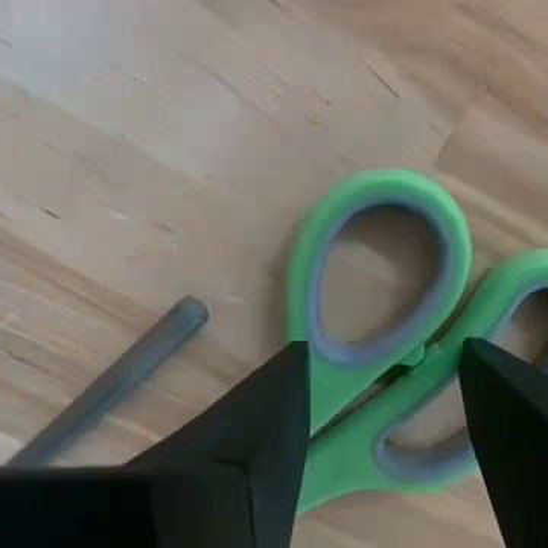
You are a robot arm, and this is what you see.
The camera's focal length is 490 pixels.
Turn the image upside down: which of the grey pen at (x=162, y=341) or the green-handled scissors at (x=353, y=461) would now appear lower?
Answer:
the grey pen
Which direction, left or right, would a camera pan that heads toward the grey pen at (x=162, y=341)?
Answer:
left
